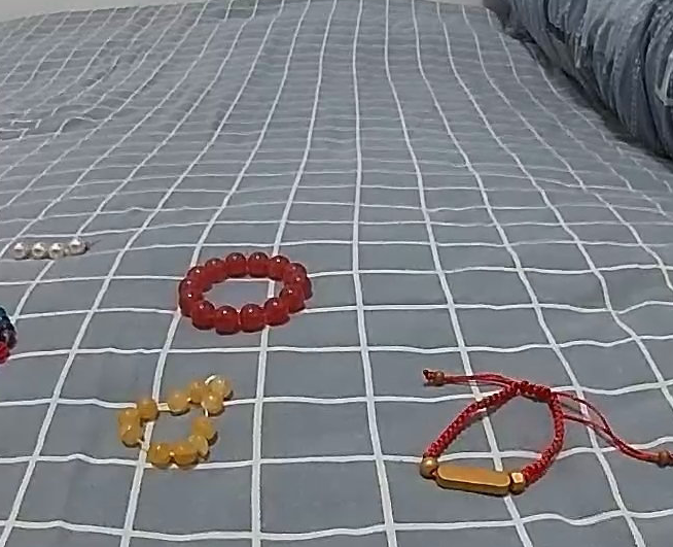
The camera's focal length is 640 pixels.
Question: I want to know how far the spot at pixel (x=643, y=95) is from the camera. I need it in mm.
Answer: 649 millimeters

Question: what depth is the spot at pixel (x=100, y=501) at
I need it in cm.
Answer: 22.6 centimeters

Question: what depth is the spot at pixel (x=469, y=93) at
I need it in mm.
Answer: 831 millimeters

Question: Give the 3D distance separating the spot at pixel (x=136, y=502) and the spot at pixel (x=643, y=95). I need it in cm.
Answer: 67.0 centimeters

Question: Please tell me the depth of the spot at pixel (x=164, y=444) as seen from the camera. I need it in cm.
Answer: 25.5 centimeters

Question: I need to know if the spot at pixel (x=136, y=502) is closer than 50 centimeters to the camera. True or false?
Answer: true

